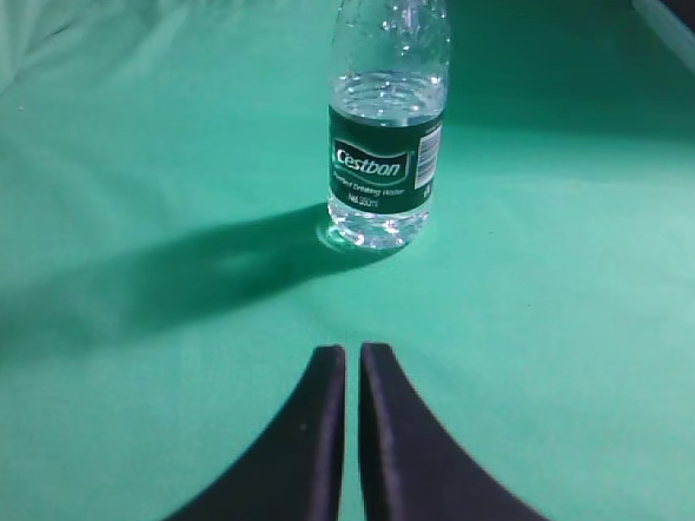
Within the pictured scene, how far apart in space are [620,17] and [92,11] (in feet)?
1.864

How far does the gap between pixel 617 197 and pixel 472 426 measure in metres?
0.208

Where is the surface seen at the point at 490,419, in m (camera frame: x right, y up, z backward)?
(0.062, -0.068, -0.255)

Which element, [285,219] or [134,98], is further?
[134,98]

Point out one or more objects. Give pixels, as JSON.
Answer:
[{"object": "water bottle", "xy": [386, 127]}]

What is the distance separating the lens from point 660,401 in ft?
0.865

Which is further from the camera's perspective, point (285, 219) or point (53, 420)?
point (285, 219)

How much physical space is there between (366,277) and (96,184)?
0.646 feet

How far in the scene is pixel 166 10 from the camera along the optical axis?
2.028 ft

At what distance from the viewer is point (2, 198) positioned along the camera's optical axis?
37.0 centimetres

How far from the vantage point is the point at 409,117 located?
262 mm

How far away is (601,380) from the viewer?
27.1 cm

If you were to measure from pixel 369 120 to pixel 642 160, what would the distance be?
0.813 feet

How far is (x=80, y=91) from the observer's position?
0.479 m

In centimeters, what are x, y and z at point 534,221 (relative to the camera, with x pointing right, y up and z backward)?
(11.5, 2.4, -35.8)

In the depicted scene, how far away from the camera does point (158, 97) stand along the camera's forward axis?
1.555 ft

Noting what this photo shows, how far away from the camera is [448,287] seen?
0.314m

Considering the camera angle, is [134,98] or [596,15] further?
[596,15]
